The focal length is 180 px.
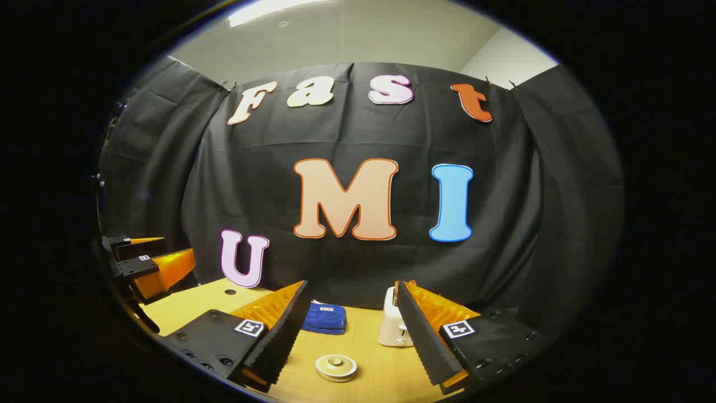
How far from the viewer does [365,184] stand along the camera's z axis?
24.33 inches

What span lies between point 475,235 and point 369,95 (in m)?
0.801

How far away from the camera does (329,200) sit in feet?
2.063

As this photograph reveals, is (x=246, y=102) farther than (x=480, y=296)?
Yes

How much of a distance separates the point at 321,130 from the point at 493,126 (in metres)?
0.786

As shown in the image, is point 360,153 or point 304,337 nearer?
point 304,337

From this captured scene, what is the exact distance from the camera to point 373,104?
2.164ft

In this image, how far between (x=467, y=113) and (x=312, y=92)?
0.743 m

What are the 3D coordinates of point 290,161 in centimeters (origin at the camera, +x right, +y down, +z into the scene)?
(-27.1, -20.1, 65.4)

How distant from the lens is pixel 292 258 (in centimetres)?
65.1

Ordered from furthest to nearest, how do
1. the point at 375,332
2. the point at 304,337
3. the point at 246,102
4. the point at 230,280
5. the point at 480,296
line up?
the point at 246,102 → the point at 230,280 → the point at 480,296 → the point at 375,332 → the point at 304,337

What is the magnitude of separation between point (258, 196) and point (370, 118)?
587 millimetres

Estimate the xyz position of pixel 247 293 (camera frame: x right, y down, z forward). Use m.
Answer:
(-0.476, 0.419, 0.571)

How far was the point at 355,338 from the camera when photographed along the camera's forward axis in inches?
16.03

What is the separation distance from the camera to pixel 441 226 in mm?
579

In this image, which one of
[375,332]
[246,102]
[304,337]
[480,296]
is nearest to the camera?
[304,337]

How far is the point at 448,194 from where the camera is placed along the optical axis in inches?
22.95

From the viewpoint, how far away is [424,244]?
0.592 metres

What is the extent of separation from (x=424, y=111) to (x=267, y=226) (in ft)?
2.796

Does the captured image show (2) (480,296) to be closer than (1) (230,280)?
Yes

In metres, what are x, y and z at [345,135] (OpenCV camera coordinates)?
(-0.053, -0.316, 0.652)

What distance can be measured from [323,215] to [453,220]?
470 mm

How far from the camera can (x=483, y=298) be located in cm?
49.5
